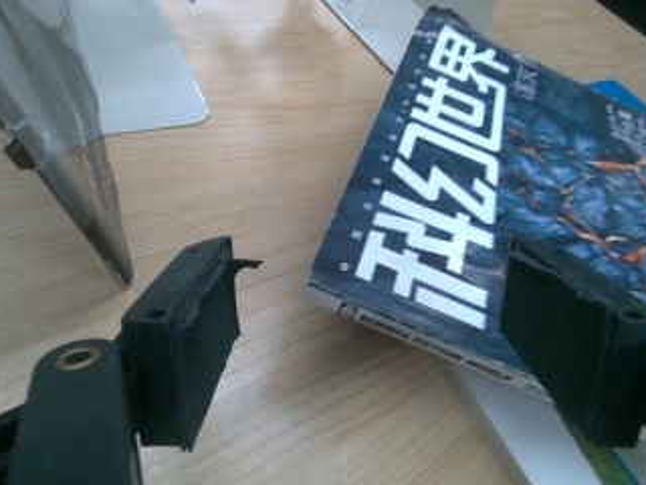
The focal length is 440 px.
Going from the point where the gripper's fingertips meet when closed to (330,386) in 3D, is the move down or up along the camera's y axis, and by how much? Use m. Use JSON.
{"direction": "down", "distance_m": 0.046}

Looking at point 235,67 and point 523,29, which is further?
point 523,29

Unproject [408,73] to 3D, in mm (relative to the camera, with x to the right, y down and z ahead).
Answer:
(40, -78, 203)

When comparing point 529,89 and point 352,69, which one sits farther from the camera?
point 352,69

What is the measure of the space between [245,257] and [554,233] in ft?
0.396

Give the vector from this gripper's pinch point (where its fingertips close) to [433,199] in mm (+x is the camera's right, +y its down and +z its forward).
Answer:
(29, -23, 43)

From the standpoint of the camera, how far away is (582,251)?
0.160 meters

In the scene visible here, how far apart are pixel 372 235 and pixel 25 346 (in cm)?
11.9

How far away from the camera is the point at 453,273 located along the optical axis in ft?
0.452

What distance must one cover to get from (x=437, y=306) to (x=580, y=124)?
147 mm

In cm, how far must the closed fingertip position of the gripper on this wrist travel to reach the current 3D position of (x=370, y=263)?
1.9

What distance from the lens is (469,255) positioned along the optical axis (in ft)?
0.473

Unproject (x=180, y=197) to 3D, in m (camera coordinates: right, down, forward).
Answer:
(-0.063, -0.020, 0.193)

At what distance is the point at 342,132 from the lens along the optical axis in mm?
246

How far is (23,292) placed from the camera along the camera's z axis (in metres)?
0.152

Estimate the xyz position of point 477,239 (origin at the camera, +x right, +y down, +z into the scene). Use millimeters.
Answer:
(53, -1, 149)

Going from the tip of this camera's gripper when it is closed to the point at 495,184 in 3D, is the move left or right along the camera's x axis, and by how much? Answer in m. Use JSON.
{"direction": "right", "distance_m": 0.057}

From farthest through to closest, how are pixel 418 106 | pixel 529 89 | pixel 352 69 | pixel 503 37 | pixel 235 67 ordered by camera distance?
1. pixel 503 37
2. pixel 352 69
3. pixel 235 67
4. pixel 529 89
5. pixel 418 106

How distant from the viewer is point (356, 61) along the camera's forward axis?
29.3cm

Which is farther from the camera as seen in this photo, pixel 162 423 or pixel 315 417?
pixel 315 417

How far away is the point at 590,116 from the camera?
22.0 centimetres

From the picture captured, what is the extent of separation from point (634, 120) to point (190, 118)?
0.232 metres

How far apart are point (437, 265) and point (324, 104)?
153 millimetres

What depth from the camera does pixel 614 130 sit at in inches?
8.58

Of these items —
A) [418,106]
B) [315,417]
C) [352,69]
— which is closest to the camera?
[315,417]

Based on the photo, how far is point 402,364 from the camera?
0.571 ft

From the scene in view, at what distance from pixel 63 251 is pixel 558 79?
252mm
